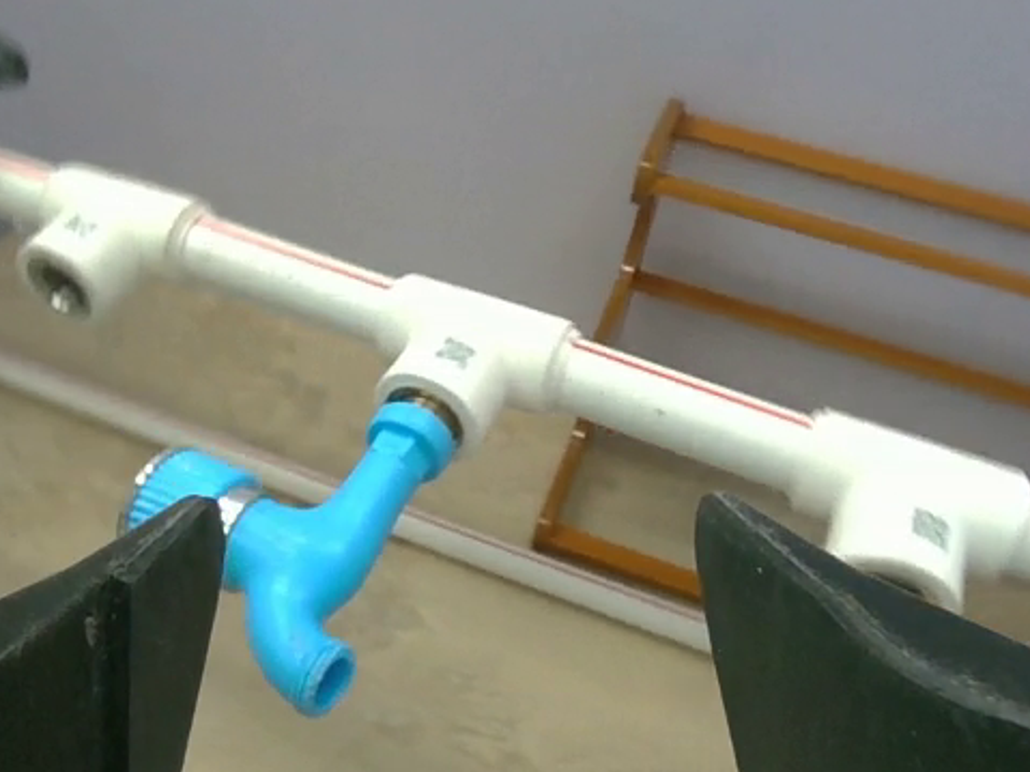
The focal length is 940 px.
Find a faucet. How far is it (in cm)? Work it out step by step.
Pixel: (304, 540)
Opposite edges: (150, 465), (372, 562)
Size in pixels = sqrt((372 - 150)^2 + (562 - 465)^2) = 242 px
Real size: about 6.8 cm
Depth = focal length * real size / size in pixels = 940 * 6.8 / 242 = 26.4 cm
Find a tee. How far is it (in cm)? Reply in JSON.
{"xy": [471, 351], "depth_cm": 29.5}
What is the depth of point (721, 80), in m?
0.634
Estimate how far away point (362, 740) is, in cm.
61.3
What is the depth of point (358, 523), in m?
0.258
